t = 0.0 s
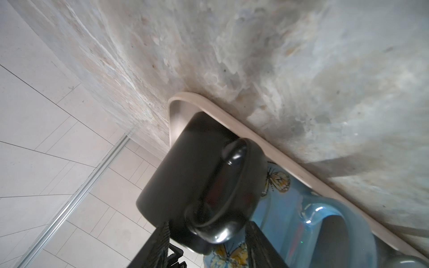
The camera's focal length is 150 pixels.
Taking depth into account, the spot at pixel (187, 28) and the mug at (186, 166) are 0.09 meters apart.
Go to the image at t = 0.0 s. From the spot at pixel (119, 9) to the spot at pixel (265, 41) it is 0.10 meters.
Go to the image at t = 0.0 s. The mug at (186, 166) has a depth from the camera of 0.13 meters.
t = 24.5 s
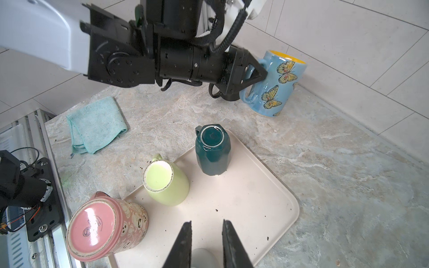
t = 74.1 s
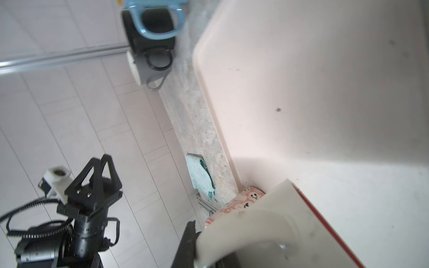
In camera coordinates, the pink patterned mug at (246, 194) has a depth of 0.29 meters.
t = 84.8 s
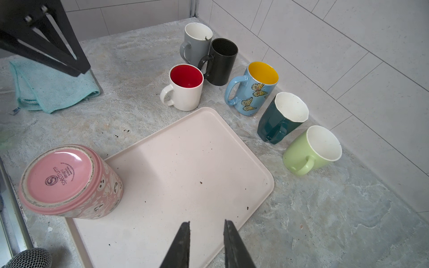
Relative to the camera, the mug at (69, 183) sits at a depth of 0.19 meters.
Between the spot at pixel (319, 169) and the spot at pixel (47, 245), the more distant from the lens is the spot at pixel (319, 169).
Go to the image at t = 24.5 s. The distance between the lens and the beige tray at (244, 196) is 0.35 meters.
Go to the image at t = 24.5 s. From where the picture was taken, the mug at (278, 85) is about 0.30 meters away.
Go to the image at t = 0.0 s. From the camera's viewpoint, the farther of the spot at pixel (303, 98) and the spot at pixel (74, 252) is the spot at pixel (74, 252).
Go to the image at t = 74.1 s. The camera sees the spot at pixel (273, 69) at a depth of 0.18 meters.
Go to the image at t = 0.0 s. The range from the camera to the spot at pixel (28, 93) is 0.32 meters.
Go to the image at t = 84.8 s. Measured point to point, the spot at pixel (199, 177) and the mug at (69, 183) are 0.22 meters apart.
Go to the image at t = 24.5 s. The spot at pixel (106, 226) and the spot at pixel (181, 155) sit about 0.22 meters from each other.
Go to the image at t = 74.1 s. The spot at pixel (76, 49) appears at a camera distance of 0.59 meters.
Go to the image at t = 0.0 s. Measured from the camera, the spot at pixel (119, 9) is 0.11 meters away.
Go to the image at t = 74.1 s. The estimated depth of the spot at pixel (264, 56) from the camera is 0.19 meters.
